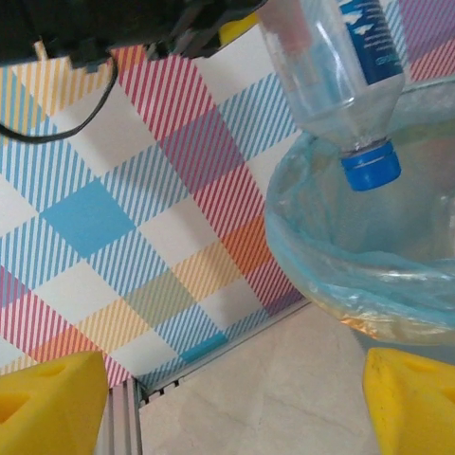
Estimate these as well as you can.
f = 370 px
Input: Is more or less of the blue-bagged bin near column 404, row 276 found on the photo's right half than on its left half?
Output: More.
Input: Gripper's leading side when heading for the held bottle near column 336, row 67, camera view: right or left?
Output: Right.
